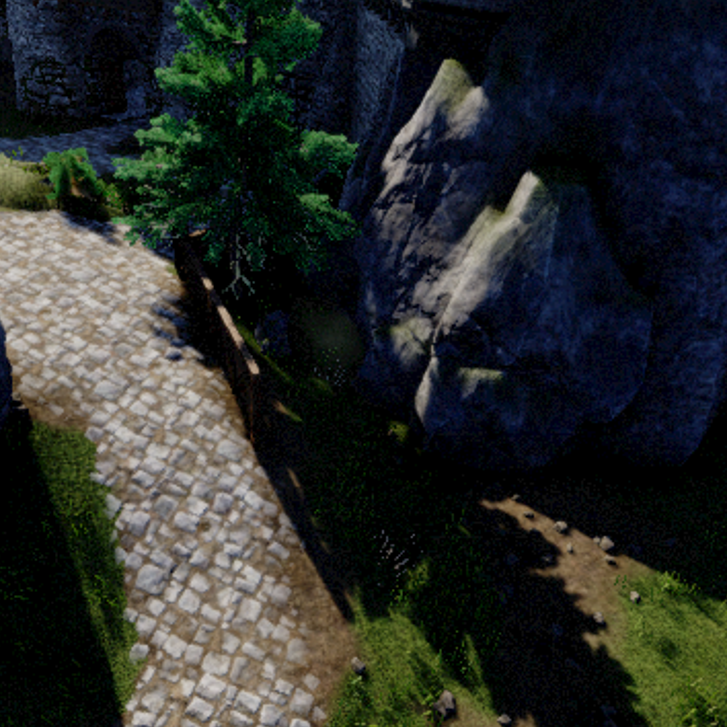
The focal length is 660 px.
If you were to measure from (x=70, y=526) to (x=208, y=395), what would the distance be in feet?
12.2

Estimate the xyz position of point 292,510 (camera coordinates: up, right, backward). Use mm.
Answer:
(-2750, -1363, -12695)

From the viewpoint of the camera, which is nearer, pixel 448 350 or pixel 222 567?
pixel 222 567

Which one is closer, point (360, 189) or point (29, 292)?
point (29, 292)

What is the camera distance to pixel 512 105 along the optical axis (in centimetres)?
1429

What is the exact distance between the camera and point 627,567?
513 inches

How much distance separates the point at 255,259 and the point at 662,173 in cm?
878

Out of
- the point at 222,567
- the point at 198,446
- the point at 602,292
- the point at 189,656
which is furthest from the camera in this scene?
the point at 602,292

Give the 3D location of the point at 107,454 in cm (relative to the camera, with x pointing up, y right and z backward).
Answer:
(-168, -481, -1237)

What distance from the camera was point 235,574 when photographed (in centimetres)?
1156

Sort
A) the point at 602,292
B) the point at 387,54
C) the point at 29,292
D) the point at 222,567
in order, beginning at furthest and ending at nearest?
the point at 387,54 > the point at 29,292 > the point at 602,292 > the point at 222,567

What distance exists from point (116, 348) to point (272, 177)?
513 cm

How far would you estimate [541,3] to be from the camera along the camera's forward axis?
14.3m

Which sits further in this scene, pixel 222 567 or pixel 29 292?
pixel 29 292

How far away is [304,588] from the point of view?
462 inches

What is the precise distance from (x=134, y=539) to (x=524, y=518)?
7.66 m

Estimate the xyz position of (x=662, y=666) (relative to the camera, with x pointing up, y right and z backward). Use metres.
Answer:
(-5.02, 4.98, -11.50)

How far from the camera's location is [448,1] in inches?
616

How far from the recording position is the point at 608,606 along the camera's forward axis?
12345 mm

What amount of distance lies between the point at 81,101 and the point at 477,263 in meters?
25.1

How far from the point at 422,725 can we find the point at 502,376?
6.69 metres

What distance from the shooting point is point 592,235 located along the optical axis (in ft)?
44.7

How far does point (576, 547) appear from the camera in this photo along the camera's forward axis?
13318 millimetres
